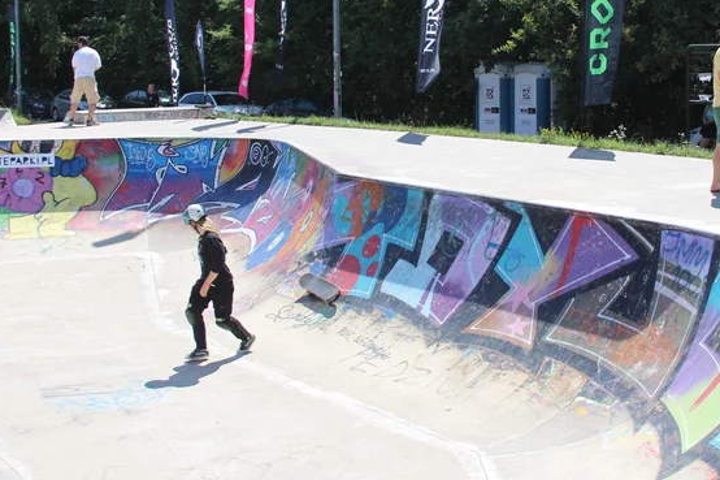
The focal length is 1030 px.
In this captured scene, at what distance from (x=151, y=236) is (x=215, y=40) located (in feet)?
73.9

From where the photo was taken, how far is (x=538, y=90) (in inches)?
964

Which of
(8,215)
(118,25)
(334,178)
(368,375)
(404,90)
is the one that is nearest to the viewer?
(368,375)

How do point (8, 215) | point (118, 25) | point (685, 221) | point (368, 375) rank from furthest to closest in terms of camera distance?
point (118, 25) → point (8, 215) → point (368, 375) → point (685, 221)

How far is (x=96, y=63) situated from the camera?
20.0m

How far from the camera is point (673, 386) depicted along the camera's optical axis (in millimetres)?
7230

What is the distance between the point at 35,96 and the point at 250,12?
73.1ft

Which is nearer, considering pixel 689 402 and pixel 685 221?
pixel 689 402

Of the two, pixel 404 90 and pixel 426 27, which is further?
pixel 404 90

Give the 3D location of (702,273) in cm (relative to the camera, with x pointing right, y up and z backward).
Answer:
(255, -26, -756)

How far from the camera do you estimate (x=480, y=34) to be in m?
27.6

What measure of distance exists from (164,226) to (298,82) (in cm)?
2050

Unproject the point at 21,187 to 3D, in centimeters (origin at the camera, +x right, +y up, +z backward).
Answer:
(-571, 90, -1804)

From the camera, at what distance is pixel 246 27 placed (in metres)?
26.2

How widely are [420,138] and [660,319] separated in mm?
10478

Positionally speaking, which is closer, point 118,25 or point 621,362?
point 621,362

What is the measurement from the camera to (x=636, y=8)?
2324 centimetres

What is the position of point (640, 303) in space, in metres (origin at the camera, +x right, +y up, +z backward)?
(2.26, -0.52, -8.23)

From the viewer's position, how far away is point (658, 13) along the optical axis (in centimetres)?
2298

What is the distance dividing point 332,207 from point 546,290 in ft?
15.7

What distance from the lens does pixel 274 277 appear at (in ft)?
44.4

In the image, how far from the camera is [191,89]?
4196 cm

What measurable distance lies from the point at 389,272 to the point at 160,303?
10.3 ft
